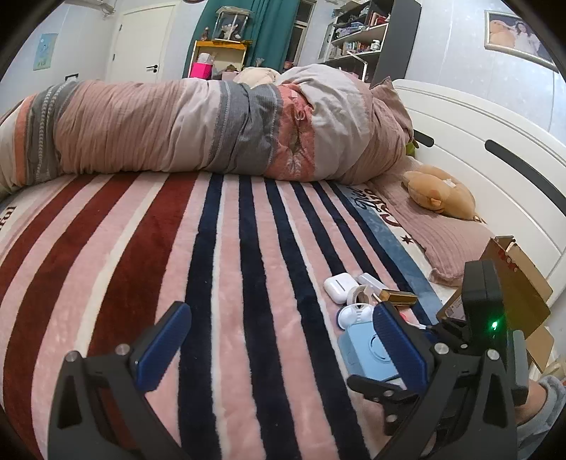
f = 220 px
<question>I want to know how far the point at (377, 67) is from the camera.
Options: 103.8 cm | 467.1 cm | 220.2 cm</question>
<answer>103.8 cm</answer>
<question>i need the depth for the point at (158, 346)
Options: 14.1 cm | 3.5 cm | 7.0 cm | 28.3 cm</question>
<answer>7.0 cm</answer>
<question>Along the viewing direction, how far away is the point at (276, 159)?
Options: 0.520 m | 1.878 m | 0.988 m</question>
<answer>0.520 m</answer>
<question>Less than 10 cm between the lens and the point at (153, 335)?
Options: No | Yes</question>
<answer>Yes</answer>
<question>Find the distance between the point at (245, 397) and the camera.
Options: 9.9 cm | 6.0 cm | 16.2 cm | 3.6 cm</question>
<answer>16.2 cm</answer>
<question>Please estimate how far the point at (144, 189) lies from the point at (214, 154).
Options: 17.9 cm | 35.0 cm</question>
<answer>17.9 cm</answer>
